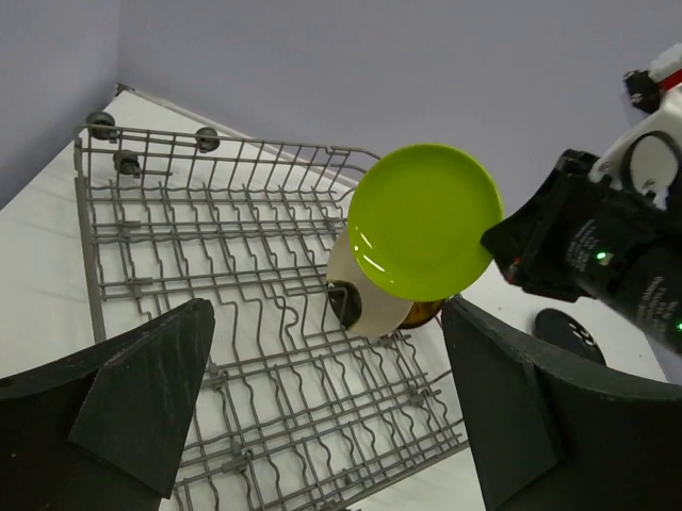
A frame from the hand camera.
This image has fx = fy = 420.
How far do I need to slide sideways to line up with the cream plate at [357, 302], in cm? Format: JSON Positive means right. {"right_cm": 2.4}
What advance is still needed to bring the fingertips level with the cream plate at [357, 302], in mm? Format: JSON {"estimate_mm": 214}
